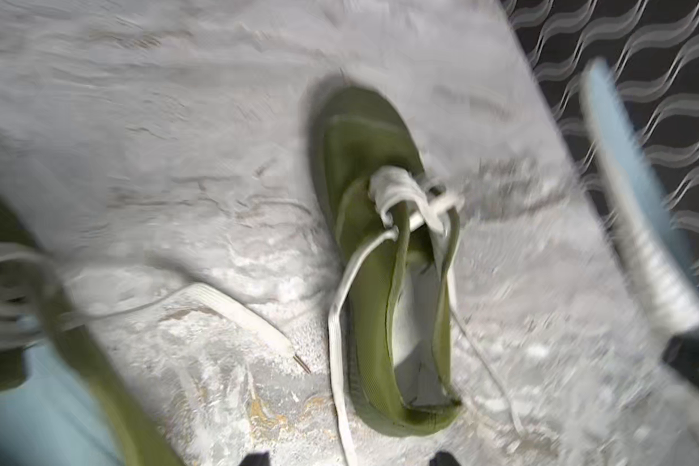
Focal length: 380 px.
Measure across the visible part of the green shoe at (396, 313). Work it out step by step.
Actual size: about 24.7 cm
Endpoints: (377, 93), (407, 435)
Size in pixels = sqrt((407 - 377)^2 + (435 - 93)^2) = 343 px
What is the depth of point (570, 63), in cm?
52.1
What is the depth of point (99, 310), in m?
0.23
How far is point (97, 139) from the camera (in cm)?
24.8
